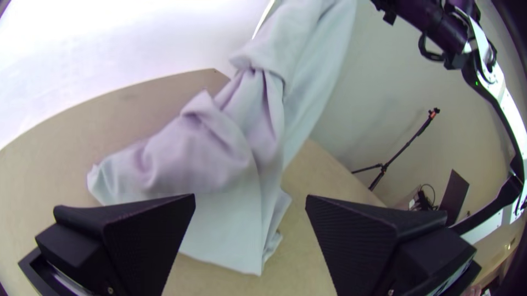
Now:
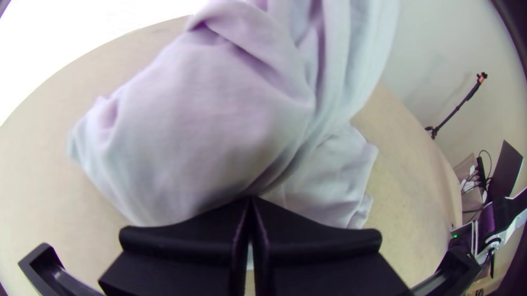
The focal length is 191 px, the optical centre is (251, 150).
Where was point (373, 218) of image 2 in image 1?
[280, 254]
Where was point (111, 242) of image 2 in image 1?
hidden
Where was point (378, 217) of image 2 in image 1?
[286, 254]
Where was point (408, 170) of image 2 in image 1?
hidden
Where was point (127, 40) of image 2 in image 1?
[104, 102]
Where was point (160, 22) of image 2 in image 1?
[130, 84]
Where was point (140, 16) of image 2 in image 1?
[115, 77]
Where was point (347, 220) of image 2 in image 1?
[256, 255]
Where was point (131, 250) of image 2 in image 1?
on the gripper
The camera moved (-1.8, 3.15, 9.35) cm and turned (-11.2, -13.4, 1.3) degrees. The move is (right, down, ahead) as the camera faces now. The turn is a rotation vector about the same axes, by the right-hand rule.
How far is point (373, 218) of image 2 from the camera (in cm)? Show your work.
Match in image 1: (280, 254)
Lens distortion: too large to triangulate
Depth: about 15.1 cm
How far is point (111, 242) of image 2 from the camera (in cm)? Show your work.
Match in image 1: hidden, so can't triangulate
Depth: about 9.0 cm
